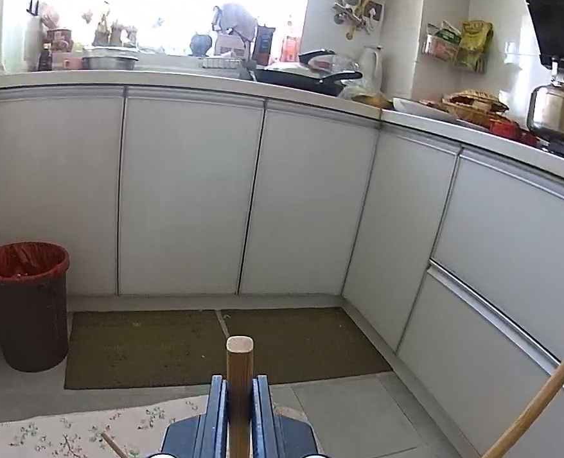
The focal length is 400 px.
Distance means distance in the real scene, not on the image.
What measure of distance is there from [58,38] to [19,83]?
1.944 ft

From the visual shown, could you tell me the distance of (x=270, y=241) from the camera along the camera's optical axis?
1305 millimetres

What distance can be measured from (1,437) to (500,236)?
104.6 cm

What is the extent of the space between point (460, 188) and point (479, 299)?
0.924 feet

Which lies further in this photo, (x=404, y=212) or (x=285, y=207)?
(x=285, y=207)

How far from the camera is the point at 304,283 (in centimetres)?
141.8

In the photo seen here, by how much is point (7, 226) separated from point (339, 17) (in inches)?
62.67

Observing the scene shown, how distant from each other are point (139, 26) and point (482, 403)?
70.28 inches

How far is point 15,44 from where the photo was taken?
92.2cm

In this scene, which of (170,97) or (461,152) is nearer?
(461,152)

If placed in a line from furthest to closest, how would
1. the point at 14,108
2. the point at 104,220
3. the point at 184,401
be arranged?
the point at 104,220 > the point at 14,108 > the point at 184,401

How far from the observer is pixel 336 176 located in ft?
4.257

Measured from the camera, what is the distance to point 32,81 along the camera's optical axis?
863 millimetres

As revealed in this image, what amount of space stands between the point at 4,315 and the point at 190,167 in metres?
0.660

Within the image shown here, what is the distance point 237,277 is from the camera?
1319mm

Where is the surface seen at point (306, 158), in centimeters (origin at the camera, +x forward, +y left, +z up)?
(124.2, -8.0, 22.5)

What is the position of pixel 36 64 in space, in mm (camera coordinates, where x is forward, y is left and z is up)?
(1197, 888, 665)

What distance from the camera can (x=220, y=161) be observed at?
1.152 meters

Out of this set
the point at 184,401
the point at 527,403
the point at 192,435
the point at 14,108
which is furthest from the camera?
the point at 14,108

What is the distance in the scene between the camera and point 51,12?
1.206 meters

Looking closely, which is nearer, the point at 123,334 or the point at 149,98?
the point at 149,98

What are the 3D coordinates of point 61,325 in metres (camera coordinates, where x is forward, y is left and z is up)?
(0.938, 0.599, -0.249)

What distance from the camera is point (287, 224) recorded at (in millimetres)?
1302
